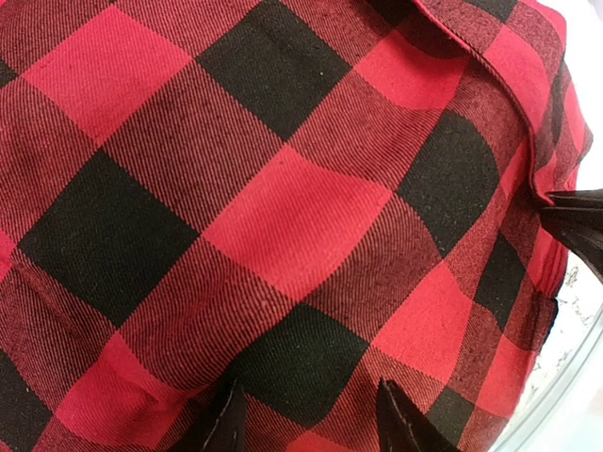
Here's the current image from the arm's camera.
To bring the jaws onto the cloth at (311, 425) vertically in the wrist view, the gripper should travel 11 mm down.
